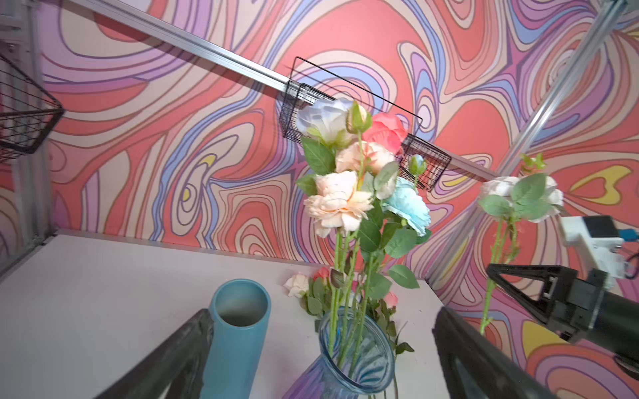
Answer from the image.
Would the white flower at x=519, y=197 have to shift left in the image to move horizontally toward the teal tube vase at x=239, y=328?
yes
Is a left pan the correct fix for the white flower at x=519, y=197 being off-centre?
no
